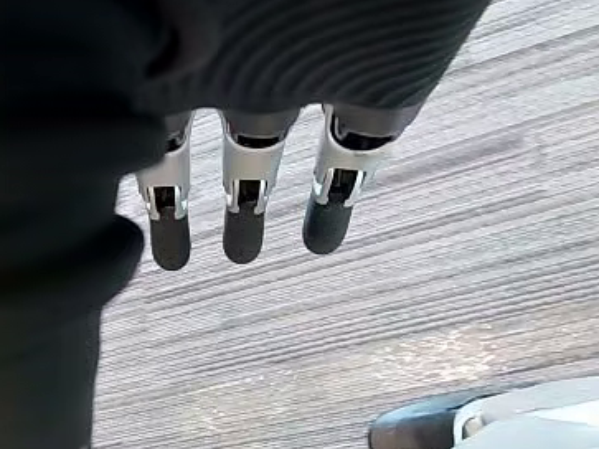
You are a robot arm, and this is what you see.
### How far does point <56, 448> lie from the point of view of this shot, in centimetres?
5.8 cm

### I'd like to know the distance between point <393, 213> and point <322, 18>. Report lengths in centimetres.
55.0 cm

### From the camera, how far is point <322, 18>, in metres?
0.077 m

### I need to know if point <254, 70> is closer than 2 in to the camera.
no

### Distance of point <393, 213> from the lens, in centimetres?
61.7 cm

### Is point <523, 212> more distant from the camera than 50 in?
no

